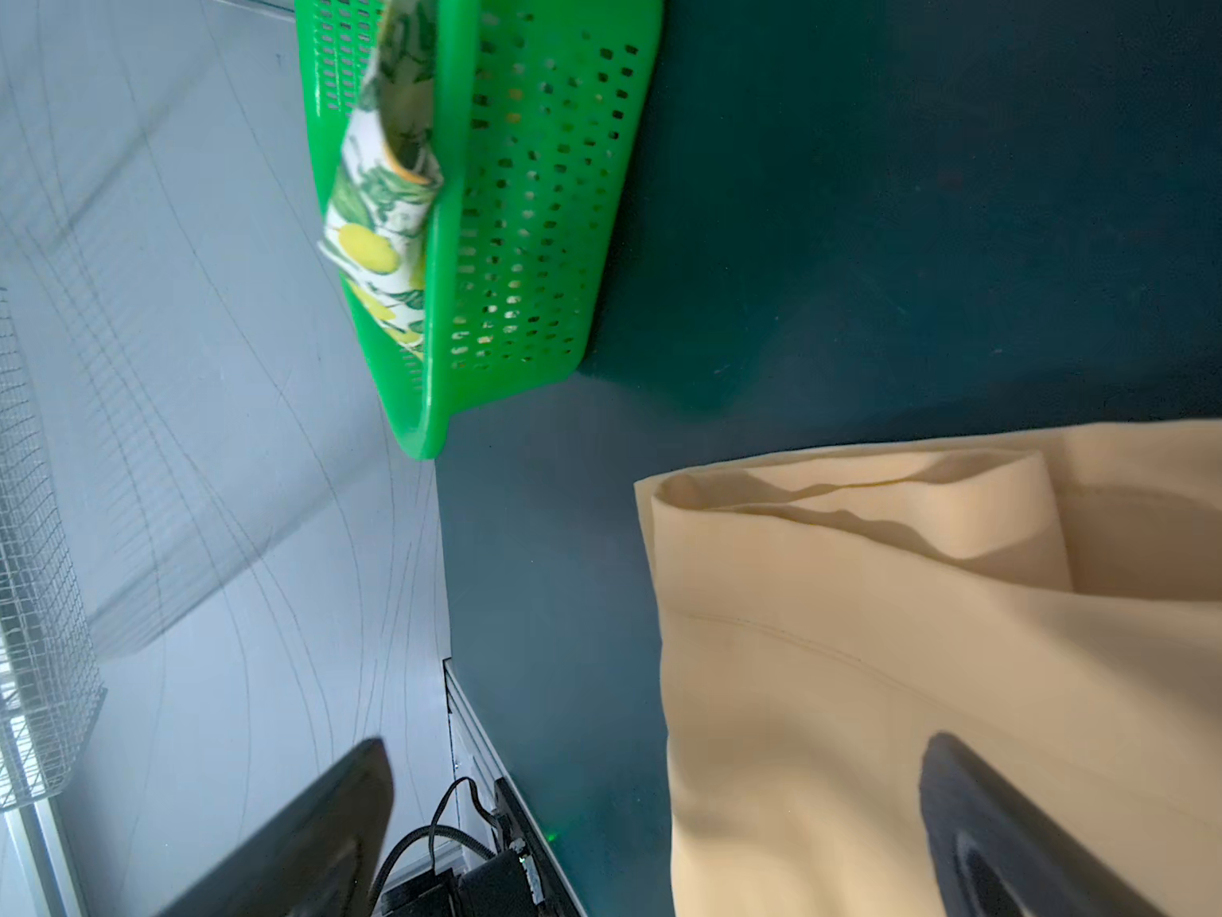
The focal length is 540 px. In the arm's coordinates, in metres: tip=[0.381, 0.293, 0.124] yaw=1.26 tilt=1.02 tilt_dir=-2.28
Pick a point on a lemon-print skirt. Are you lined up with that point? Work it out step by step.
Lemon-print skirt: pixel (380, 205)
Spot straight below the gripper: (922, 636)
Error right in the image ≈ -0.117 m
Error up in the image ≈ 0.115 m
Image right, in the arm's axes = (cos(yaw), sin(yaw)) = (cos(1.26), sin(1.26)) = (0.306, 0.952)
Image up, in the arm's axes = (-sin(yaw), cos(yaw)) = (-0.952, 0.306)
Move = error right × image right + error up × image up = -0.117 × (0.306, 0.952) + 0.115 × (-0.952, 0.306) = (-0.145, -0.076) m
New position = tip + move = (0.381, 0.293) + (-0.145, -0.076) = (0.236, 0.217) m
Distance to move = √((-0.145)² + (-0.076)²) = 0.164 m
Lined up (within 0.02 m)? 0.164 ≥ 0.02, so no
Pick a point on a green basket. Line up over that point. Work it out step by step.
Green basket: pixel (531, 205)
Spot straight below the gripper: (922, 636)
Error right in the image ≈ -0.144 m
Error up in the image ≈ 0.132 m
Image right, in the arm's axes = (cos(yaw), sin(yaw)) = (cos(1.26), sin(1.26)) = (0.306, 0.952)
Image up, in the arm's axes = (-sin(yaw), cos(yaw)) = (-0.952, 0.306)
Move = error right × image right + error up × image up = -0.144 × (0.306, 0.952) + 0.132 × (-0.952, 0.306) = (-0.170, -0.097) m
New position = tip + move = (0.381, 0.293) + (-0.170, -0.097) = (0.211, 0.196) m
Distance to move = √((-0.170)² + (-0.097)²) = 0.196 m
Lined up to begin with (within 0.02 m)? 0.196 ≥ 0.02, so no
